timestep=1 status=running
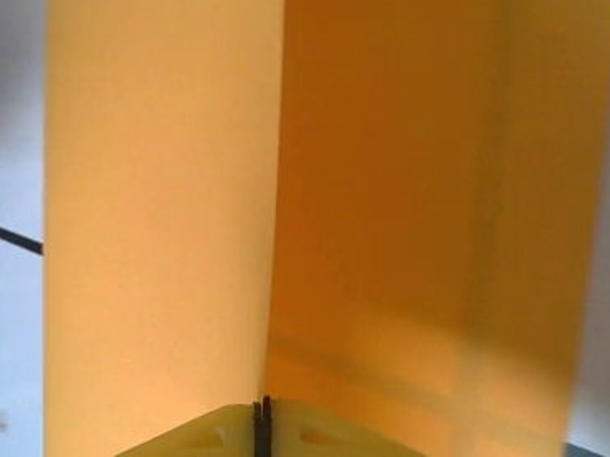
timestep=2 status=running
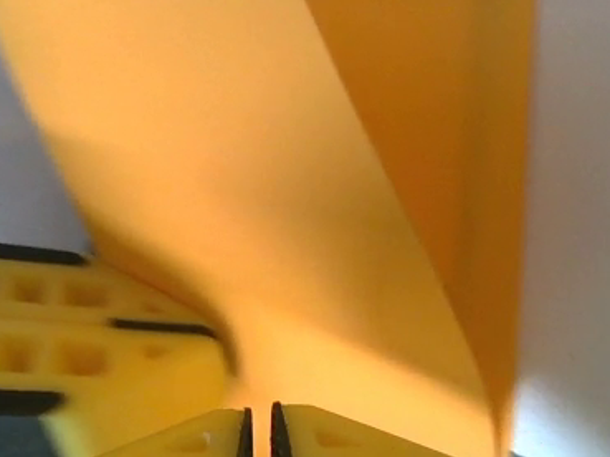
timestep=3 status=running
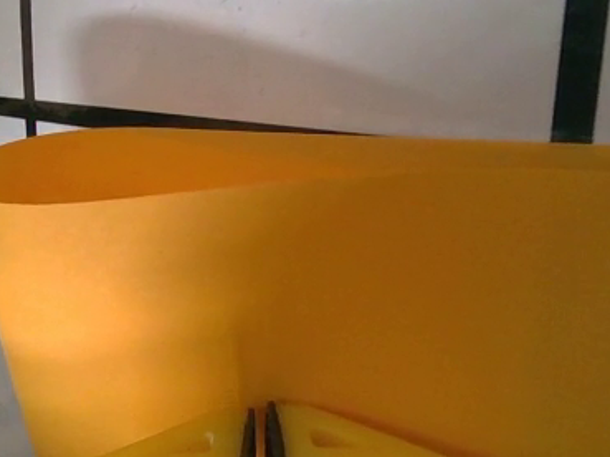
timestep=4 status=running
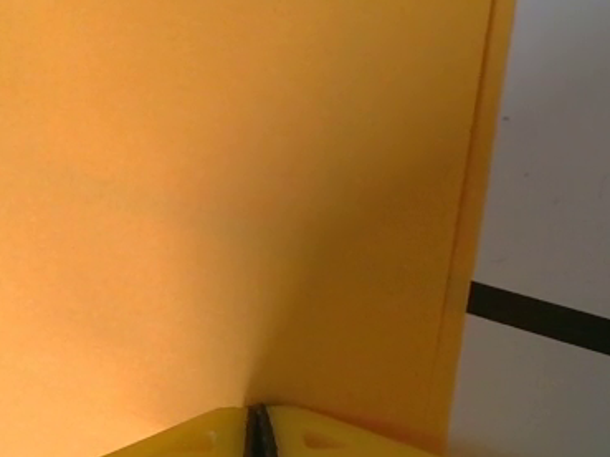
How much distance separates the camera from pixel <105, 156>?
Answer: 90mm.
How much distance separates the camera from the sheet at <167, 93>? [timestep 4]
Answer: 83mm.
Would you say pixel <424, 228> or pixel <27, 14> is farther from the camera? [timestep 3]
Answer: Pixel <27, 14>.
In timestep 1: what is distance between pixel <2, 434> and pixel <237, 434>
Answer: 180mm.
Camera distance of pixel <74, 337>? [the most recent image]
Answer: 104mm.
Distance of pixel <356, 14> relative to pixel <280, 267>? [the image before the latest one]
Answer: 32mm.
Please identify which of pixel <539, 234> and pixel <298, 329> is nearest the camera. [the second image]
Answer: Pixel <539, 234>.
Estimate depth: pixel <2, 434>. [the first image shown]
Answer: 223mm.
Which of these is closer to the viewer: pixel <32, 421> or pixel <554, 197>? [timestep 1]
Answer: Pixel <554, 197>.
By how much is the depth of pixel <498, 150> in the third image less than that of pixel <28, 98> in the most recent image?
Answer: 23mm.
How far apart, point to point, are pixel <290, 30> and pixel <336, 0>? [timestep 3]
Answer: 8mm.
